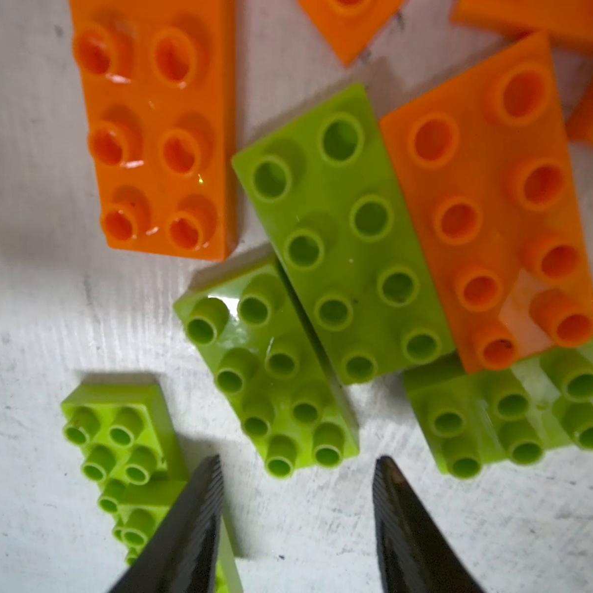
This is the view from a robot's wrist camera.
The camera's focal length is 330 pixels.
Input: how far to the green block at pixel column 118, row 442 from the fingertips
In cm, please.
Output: About 6.0cm.
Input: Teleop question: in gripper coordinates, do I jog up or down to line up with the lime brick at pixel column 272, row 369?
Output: Up.
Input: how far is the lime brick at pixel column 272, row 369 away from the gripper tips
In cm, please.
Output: About 3.3cm.
